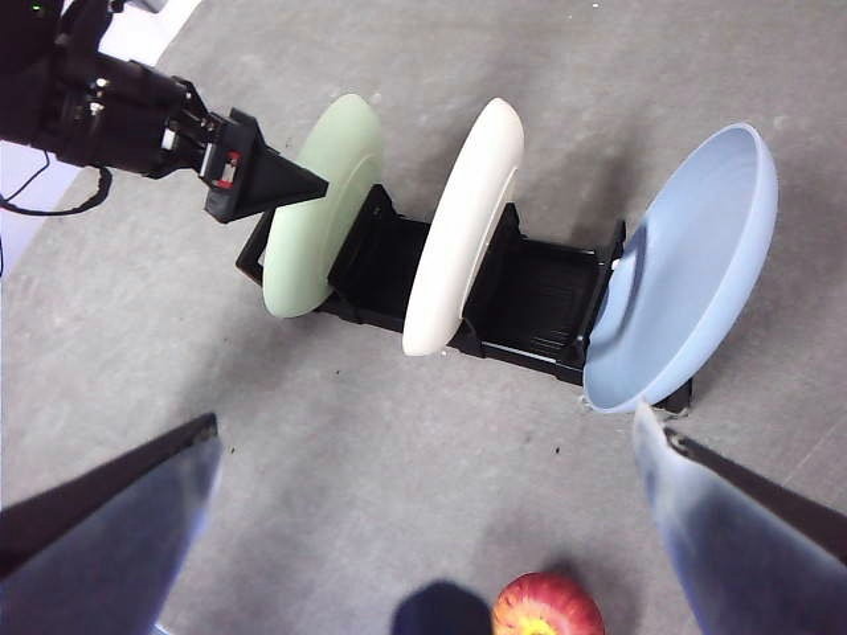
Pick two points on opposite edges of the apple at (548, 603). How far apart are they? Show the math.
Real span: about 6.2 cm
Edge pixels: (494, 603), (596, 603)
Span in pixels = 596 - 494 = 102 px
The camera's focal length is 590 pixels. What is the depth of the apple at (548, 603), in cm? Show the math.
Depth = focal length * real span / span in pixels = 590 * 6.2 / 102 = 35.9 cm
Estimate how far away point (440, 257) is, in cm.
35.6
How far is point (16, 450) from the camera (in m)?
0.654
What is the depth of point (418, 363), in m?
0.533
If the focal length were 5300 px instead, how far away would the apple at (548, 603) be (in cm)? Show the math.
Depth = focal length * real span / span in pixels = 5300 * 6.2 / 102 = 322.2 cm
